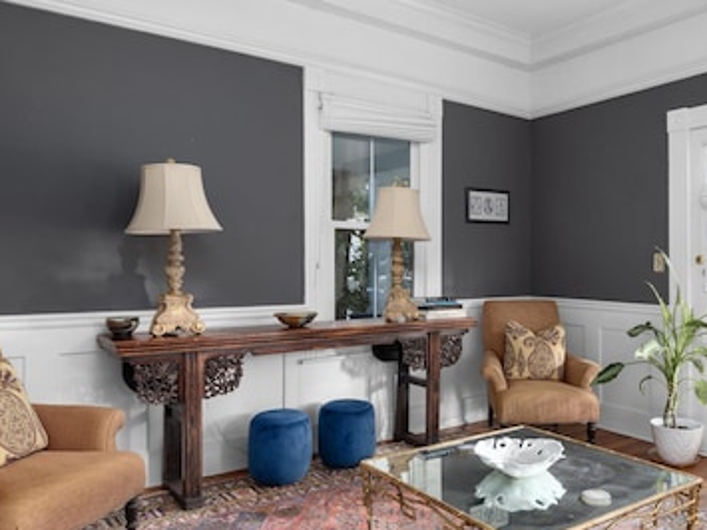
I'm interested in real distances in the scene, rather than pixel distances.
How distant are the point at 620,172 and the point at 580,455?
242cm

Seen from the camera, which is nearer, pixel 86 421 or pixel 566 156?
pixel 86 421

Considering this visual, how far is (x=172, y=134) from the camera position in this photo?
3.47 m

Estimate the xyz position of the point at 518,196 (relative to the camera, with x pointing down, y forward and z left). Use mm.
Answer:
(-536, 4804, -1300)

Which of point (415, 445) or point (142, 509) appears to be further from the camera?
point (415, 445)

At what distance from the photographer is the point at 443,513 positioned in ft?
6.61

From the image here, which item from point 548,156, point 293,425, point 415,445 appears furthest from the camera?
point 548,156

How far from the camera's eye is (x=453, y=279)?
4.45m

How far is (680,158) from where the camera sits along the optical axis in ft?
12.3

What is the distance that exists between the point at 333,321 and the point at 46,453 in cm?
169

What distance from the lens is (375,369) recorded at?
4.09 meters

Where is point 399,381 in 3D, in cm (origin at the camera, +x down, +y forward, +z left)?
(74, 403, -31)

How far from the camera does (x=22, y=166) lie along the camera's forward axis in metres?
3.13

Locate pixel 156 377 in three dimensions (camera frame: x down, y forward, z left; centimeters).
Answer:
(52, 302, 88)

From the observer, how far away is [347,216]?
13.5 feet

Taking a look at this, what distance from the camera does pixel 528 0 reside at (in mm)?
3965

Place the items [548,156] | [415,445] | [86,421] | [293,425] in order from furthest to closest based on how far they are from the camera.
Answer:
1. [548,156]
2. [415,445]
3. [293,425]
4. [86,421]

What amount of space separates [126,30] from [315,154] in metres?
1.17

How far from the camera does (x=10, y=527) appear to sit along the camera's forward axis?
82.1 inches

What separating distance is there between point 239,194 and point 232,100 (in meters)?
0.52

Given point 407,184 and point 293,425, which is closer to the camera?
point 293,425

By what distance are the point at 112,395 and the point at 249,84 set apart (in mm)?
1817

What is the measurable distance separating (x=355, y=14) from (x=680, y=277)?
102 inches
